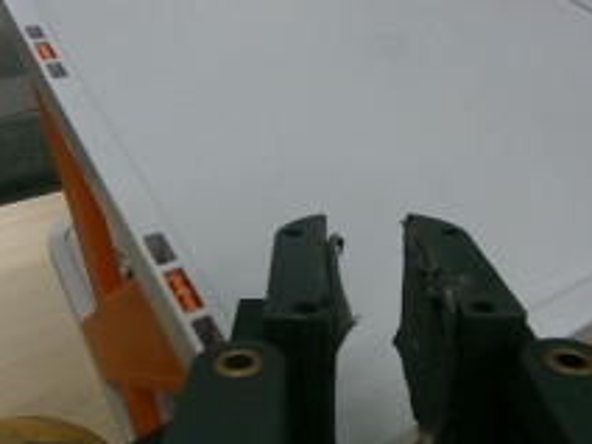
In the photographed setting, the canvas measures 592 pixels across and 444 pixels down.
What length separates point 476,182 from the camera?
17.3 cm

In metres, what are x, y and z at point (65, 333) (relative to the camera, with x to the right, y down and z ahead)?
(-0.121, 0.059, 0.324)

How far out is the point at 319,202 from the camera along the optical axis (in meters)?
0.158

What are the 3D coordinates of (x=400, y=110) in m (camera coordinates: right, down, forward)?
(0.034, -0.036, 0.197)

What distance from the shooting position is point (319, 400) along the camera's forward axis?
7.9 cm

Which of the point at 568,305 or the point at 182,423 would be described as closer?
the point at 182,423

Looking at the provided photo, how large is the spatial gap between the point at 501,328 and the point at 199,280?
0.244 feet

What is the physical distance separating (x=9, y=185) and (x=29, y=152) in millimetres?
127

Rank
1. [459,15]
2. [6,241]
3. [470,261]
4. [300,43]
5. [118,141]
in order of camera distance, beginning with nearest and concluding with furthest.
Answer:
[470,261]
[118,141]
[300,43]
[459,15]
[6,241]

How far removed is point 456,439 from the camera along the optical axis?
7.9cm

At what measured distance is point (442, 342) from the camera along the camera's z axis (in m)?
0.080

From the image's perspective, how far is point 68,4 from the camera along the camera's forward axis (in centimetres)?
22.5

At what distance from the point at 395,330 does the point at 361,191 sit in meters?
0.059

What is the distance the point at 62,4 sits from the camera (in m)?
0.225

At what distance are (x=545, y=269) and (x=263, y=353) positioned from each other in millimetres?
101

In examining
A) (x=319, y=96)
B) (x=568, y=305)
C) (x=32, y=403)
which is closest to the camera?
(x=568, y=305)

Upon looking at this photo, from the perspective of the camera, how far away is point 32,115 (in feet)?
5.115

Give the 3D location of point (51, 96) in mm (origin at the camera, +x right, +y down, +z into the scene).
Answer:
(-72, -37, 181)

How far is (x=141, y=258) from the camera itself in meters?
0.138

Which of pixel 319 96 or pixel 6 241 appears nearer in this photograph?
pixel 319 96

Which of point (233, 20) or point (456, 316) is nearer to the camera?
point (456, 316)

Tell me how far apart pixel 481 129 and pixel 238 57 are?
86 millimetres
